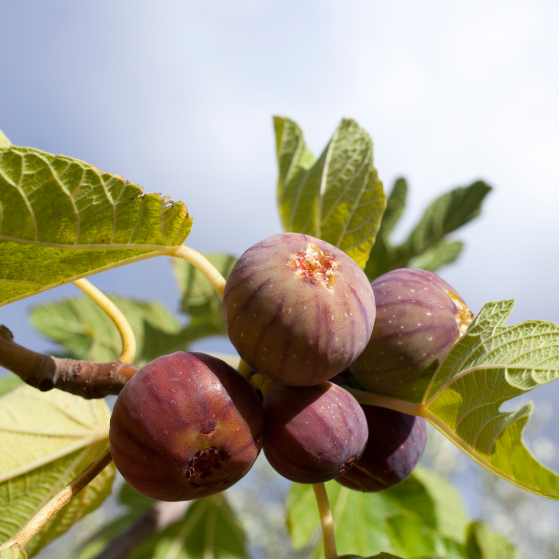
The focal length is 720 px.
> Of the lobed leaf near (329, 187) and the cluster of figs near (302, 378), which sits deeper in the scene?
the lobed leaf
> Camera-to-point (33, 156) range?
roughly 194 mm
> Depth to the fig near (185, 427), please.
roughly 195 mm
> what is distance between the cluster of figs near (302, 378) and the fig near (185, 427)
roughly 36 mm
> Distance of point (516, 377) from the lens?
roughly 211 mm
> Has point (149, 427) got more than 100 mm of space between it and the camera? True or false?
true
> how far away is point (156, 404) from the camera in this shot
roughly 197 mm
